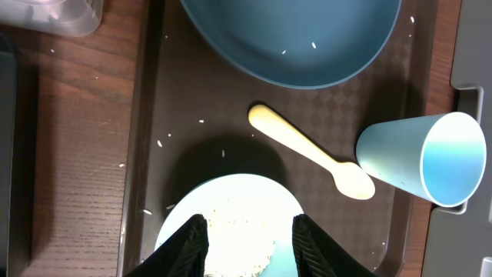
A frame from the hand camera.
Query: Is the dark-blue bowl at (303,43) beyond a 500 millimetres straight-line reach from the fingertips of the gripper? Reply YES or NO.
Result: NO
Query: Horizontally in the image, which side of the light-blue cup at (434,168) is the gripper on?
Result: left
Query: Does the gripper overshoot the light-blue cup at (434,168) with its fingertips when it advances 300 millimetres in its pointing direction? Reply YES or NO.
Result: YES
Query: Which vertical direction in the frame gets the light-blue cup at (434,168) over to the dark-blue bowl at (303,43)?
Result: up
